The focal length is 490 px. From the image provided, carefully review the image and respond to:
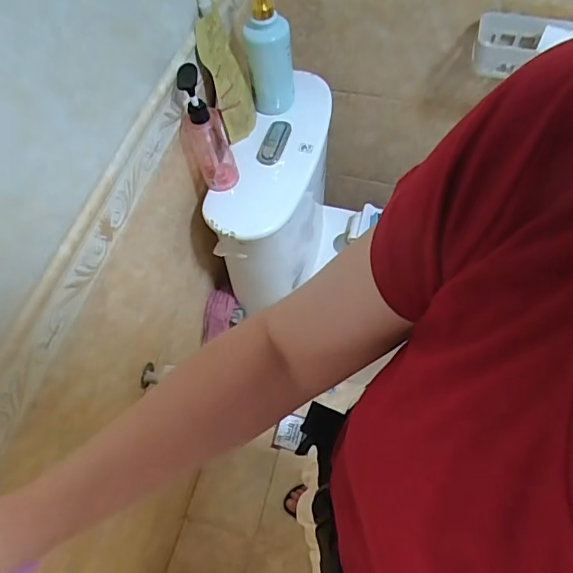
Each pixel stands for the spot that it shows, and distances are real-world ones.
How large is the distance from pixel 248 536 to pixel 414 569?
1.15 metres

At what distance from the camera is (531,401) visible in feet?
0.62

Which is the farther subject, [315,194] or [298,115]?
[315,194]

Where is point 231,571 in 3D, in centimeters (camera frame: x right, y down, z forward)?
(-13.7, 71.3, 121.9)

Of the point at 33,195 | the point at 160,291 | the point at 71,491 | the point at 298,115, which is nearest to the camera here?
the point at 71,491

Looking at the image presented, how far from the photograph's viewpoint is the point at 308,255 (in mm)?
1209

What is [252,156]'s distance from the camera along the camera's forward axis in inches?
33.79

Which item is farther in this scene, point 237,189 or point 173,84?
point 237,189

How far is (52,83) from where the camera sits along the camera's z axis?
1.519 feet

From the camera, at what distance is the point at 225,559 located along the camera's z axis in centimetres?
123.1

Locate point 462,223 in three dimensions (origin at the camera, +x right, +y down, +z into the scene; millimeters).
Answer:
(79, -28, 220)

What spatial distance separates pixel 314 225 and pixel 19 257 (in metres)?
0.80

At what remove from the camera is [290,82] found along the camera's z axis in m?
0.91

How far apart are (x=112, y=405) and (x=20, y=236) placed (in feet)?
1.22

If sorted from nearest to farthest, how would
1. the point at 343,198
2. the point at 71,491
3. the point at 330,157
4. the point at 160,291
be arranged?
the point at 71,491 → the point at 160,291 → the point at 330,157 → the point at 343,198

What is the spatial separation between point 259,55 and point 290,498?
1.03 meters

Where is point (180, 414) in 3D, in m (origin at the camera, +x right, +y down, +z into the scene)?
(-0.070, 0.085, 0.325)

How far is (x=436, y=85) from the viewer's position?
1.18 metres

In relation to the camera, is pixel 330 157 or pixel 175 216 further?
pixel 330 157

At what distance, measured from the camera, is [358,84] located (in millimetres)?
1186

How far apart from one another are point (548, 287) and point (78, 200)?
49.9 cm

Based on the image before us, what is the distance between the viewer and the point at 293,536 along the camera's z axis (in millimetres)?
1253
